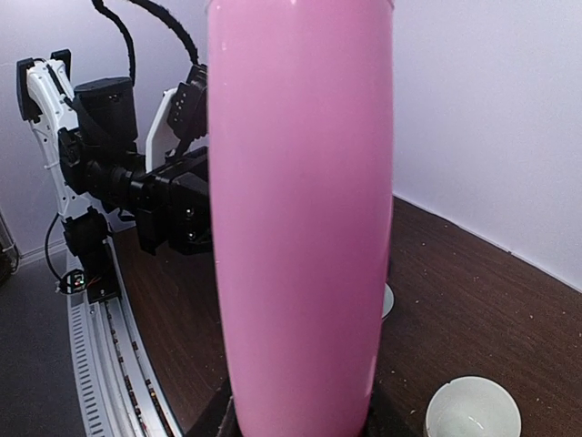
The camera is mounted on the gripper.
Prompt: Find the depth of the spot at pixel 175,320.
Response: 46.5 cm

Prompt: 68 cm: is the spot at pixel 72,211 farther than that from the camera?
Response: no

Prompt: Which of the spot at pixel 217,98 or the spot at pixel 125,305 is the shorter distance from the camera?
Response: the spot at pixel 217,98

Prompt: Checking: how far is the spot at pixel 409,174 from my camera right now?
Response: 80.2 cm

Prompt: Say how far the spot at pixel 356,404 is from the spot at pixel 409,174.
Response: 81.3 cm

Prompt: The spot at pixel 344,76 and the spot at pixel 217,98: distance?
Response: 2.2 cm

Prompt: Tell me the distance between the spot at pixel 175,320 and the spot at pixel 72,211.
Response: 26.7 cm

